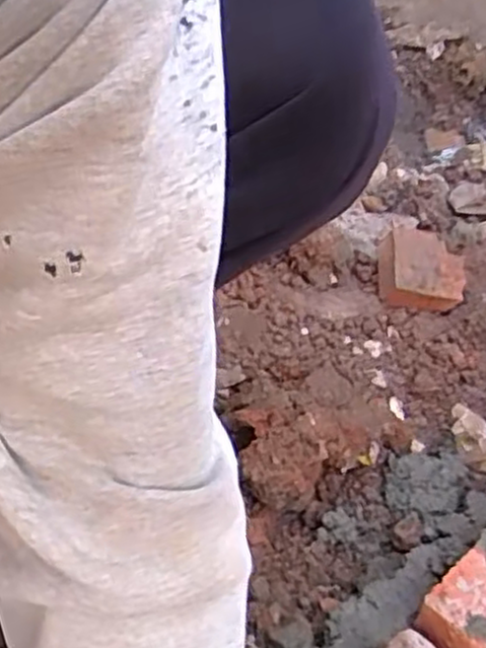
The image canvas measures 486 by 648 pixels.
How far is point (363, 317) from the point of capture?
803 mm

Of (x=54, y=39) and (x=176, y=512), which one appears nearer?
(x=54, y=39)

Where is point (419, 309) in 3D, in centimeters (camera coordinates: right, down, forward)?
(19.0, -1.5, 82.1)

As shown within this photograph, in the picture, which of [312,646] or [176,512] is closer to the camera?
[176,512]

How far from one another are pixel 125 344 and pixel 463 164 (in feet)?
3.299

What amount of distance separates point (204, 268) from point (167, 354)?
0.030m

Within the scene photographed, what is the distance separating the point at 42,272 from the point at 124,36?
0.069 m

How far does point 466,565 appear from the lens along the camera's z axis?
1.645 feet

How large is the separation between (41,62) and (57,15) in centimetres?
1.3

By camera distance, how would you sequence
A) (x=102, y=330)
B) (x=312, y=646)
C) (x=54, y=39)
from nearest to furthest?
(x=54, y=39) < (x=102, y=330) < (x=312, y=646)

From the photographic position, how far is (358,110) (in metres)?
0.303

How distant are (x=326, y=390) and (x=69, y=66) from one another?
0.476m

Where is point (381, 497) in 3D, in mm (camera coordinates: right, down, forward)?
(115, 145, 629)

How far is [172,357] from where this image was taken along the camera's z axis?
0.819 ft

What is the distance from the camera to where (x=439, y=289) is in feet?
2.654

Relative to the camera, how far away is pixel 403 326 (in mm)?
798

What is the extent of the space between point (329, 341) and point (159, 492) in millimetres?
530

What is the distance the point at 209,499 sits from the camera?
0.884ft

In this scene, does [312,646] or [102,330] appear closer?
[102,330]

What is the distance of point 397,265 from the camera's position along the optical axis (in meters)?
0.810

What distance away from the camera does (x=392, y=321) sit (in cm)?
80.5

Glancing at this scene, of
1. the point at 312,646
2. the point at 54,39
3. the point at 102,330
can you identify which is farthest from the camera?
the point at 312,646

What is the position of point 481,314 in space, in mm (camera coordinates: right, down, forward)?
(252, -9, 804)
